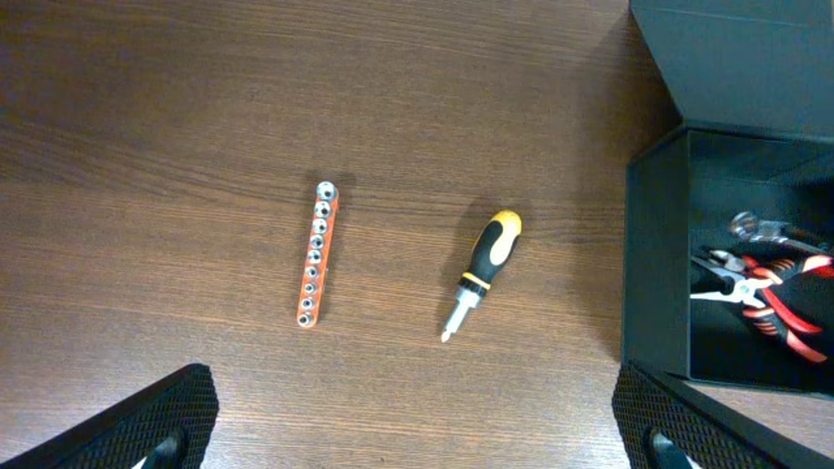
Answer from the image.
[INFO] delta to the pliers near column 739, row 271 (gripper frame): Right by 27.5 cm, down by 11.4 cm, forward by 23.9 cm.
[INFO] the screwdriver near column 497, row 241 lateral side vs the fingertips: Right.
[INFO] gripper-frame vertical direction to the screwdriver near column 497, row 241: Down.
